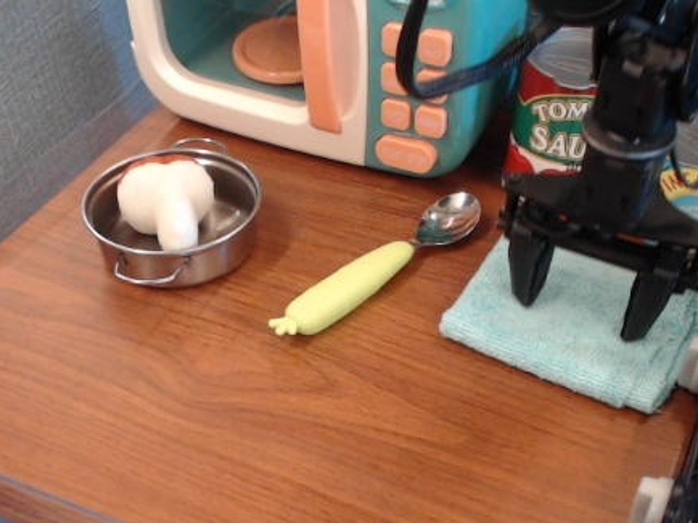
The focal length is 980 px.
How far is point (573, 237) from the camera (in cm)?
46.8
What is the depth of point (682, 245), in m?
0.435
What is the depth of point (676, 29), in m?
0.354
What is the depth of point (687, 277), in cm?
44.9
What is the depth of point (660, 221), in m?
0.445
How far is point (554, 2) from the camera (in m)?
0.311
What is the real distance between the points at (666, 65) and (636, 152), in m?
0.036
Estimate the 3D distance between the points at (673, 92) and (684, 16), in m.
0.046
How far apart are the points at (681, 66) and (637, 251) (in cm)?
9.6
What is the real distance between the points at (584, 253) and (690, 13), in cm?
13.7
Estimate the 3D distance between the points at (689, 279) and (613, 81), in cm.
10.4
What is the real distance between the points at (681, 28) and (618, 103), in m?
0.048
